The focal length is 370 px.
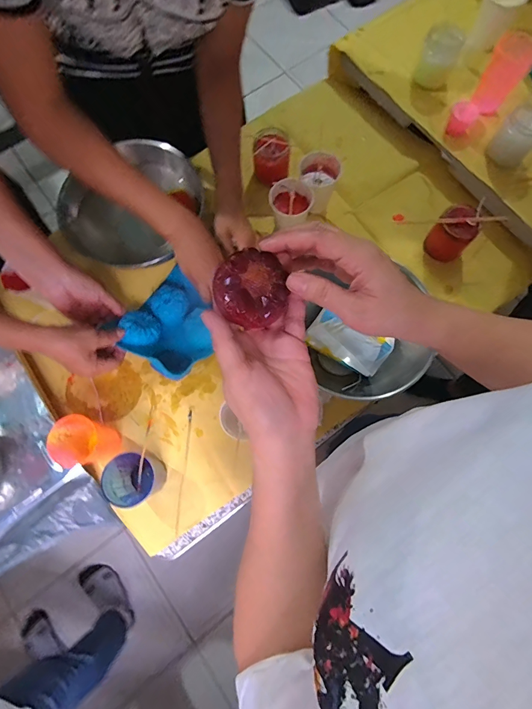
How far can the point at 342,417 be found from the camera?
60.3cm

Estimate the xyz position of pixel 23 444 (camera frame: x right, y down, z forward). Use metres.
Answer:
(-0.365, 0.135, 0.556)

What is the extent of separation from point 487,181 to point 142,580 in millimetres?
1354

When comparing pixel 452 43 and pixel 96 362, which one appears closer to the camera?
pixel 96 362

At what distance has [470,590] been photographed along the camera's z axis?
0.173 meters

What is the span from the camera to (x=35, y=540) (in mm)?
614

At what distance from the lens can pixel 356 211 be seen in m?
0.694

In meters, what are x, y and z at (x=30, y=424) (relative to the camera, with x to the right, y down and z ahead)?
(-0.360, 0.106, 0.564)

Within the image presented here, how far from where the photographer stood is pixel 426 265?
26.84 inches

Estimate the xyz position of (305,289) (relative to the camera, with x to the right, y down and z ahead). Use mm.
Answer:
(32, -52, 297)

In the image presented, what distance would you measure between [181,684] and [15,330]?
1.122 metres

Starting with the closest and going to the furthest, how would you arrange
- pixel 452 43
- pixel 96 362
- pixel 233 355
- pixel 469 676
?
pixel 469 676
pixel 233 355
pixel 96 362
pixel 452 43

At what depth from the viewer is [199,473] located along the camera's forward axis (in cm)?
58.7

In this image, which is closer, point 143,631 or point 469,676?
point 469,676

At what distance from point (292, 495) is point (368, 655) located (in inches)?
4.82

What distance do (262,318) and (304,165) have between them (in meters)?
0.450

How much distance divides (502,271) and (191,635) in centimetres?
127.0

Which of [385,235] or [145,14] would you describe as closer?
[145,14]

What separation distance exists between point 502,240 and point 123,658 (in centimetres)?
138.8

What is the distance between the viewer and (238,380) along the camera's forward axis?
0.271m

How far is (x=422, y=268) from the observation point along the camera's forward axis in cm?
68.3

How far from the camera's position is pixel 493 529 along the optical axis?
0.616ft

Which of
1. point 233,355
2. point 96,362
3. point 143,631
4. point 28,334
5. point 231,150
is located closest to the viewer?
point 233,355
